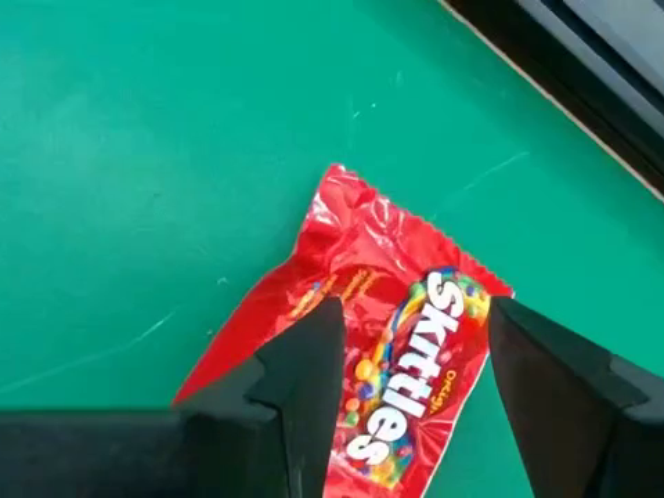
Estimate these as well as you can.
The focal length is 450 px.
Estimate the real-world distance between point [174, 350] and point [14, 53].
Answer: about 89 mm
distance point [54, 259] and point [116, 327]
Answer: about 23 mm
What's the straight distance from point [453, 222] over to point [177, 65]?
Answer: about 94 mm
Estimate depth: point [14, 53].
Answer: about 126 mm
